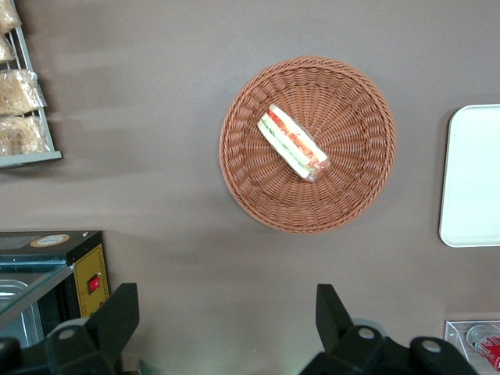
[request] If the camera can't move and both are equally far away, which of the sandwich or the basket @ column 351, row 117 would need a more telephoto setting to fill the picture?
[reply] the sandwich
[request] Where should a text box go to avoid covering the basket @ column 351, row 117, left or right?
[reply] left
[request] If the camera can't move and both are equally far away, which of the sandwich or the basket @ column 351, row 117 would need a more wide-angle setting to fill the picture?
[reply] the basket
